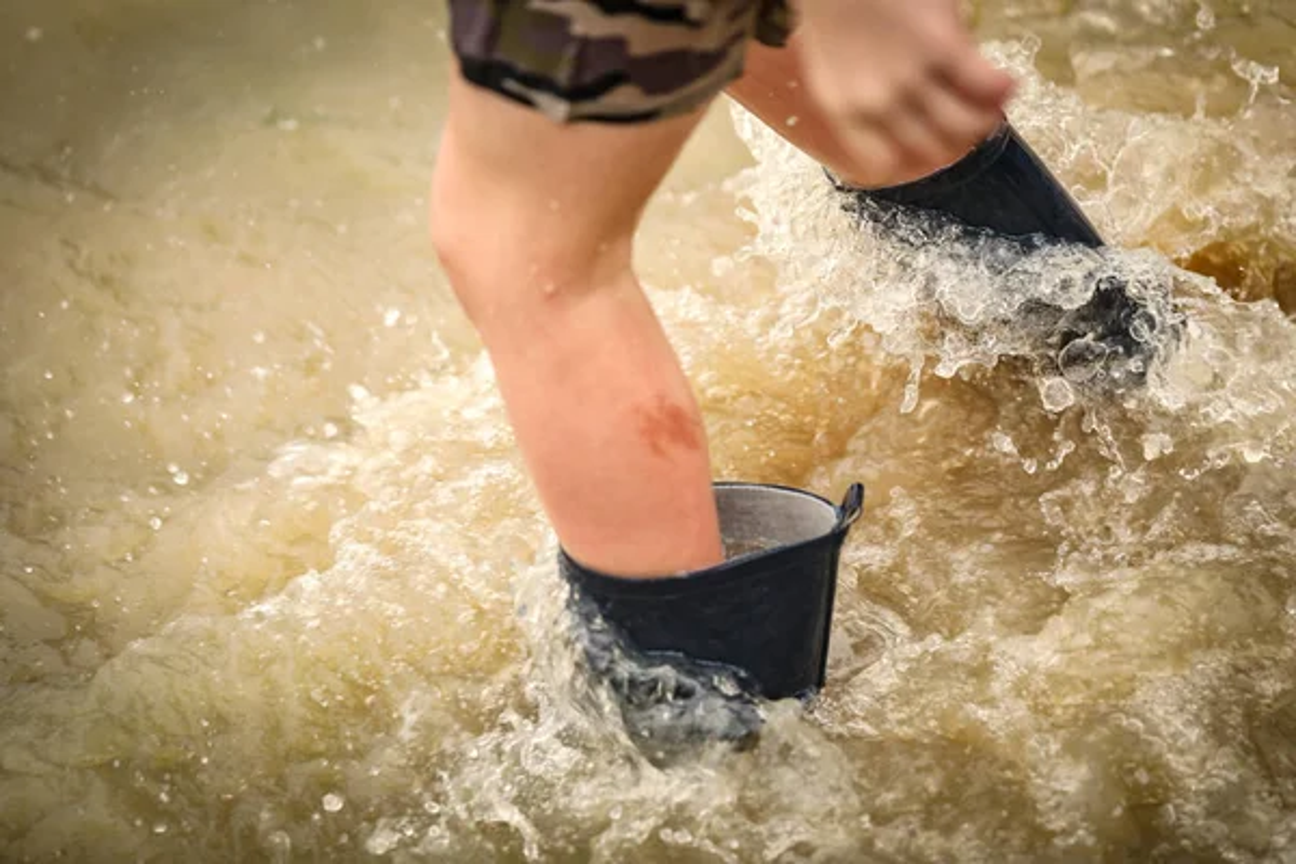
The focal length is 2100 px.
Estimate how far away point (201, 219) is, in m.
1.22
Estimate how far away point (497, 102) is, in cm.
72.2
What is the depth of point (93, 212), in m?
1.21
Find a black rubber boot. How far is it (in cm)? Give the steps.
Location: (1037, 223)
Endpoints: (938, 171), (1154, 357)
Size in pixels = sqrt((1154 - 938)**2 + (357 - 171)**2) = 285 px
Actual size ~ 13.5 cm
Distance from the camera = focal length * actual size / size in pixels = 2100 * 13.5 / 285 = 99.5 cm
